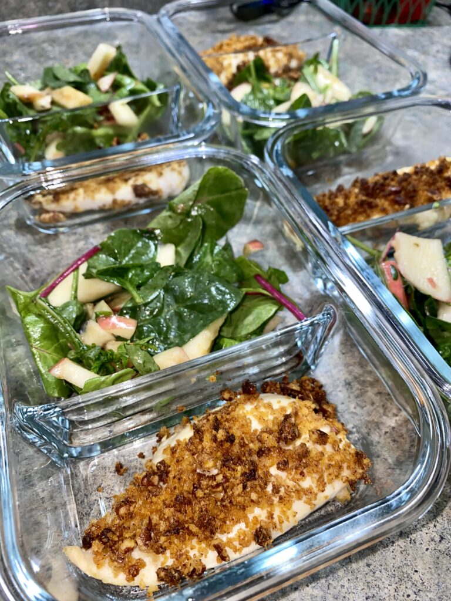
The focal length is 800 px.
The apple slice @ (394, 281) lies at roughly 38cm from the camera.
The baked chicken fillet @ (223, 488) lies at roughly 31cm from the camera.
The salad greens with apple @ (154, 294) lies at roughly 37cm from the camera.
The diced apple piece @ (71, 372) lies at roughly 35cm from the camera.
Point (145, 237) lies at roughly 40cm from the camera.
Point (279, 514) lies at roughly 31cm from the camera.
